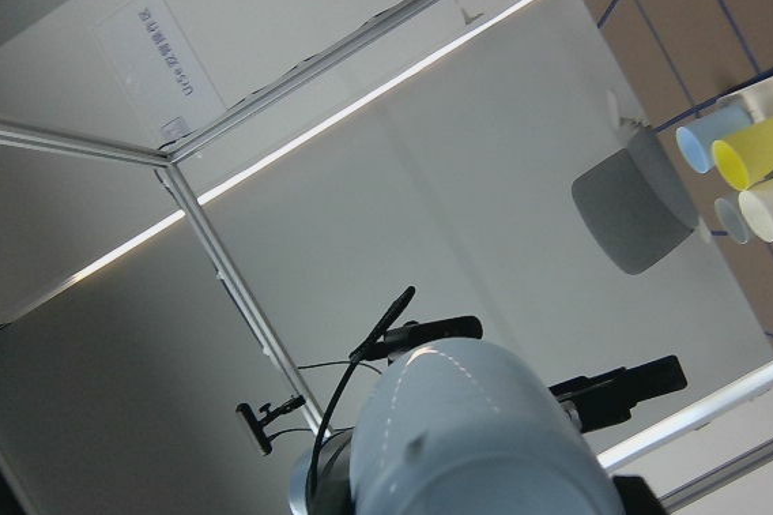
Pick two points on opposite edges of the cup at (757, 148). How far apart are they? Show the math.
Real span ≈ 6.3 cm
Edge pixels: (747, 128), (769, 172)
Span in pixels = √((769 − 747)² + (172 − 128)²) = 49 px
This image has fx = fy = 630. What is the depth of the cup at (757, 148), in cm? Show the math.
Distance = focal length × real span ÷ span in pixels = 630 × 6.3 ÷ 49 = 81.0 cm
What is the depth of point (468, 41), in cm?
247.0
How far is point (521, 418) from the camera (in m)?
0.138
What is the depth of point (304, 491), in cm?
57.8
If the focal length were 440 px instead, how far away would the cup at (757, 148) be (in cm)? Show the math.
Distance = focal length × real span ÷ span in pixels = 440 × 6.3 ÷ 49 = 56.6 cm
